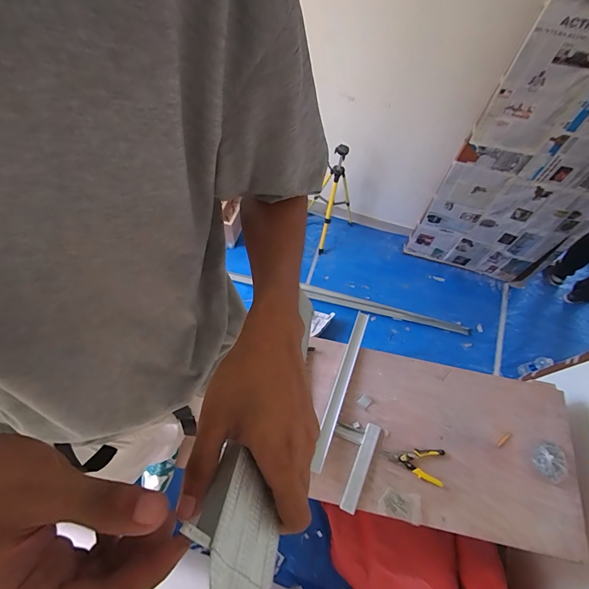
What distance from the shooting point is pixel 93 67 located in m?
0.181

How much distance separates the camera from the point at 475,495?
1.263 m

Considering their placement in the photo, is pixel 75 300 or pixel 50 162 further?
pixel 75 300

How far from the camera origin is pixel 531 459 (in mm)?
1307

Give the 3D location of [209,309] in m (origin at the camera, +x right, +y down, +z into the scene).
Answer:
(-0.107, 0.019, 0.432)

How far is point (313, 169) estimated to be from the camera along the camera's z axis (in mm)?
353

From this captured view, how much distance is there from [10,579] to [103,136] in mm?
227

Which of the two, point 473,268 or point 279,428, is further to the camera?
point 473,268

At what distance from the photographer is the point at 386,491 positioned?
4.076 ft

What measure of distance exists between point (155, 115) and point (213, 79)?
45mm

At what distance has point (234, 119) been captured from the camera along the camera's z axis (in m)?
0.267

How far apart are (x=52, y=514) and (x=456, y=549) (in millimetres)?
1838

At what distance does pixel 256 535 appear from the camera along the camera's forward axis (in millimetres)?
203

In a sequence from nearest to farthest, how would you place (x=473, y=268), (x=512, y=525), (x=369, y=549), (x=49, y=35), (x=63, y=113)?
(x=49, y=35) < (x=63, y=113) < (x=512, y=525) < (x=369, y=549) < (x=473, y=268)

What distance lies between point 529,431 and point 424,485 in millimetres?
486

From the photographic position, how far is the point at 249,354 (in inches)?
9.95

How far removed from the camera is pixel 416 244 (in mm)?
2529

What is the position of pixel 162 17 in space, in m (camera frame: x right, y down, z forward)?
(-0.070, -0.147, 0.181)

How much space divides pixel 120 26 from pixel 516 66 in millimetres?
1781

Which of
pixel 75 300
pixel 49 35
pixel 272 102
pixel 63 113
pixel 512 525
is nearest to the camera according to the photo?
pixel 49 35

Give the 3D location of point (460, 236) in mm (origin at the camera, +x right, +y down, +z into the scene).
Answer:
(1133, -396, 2341)

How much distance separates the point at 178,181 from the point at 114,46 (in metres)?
0.093

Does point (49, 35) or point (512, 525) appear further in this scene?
point (512, 525)
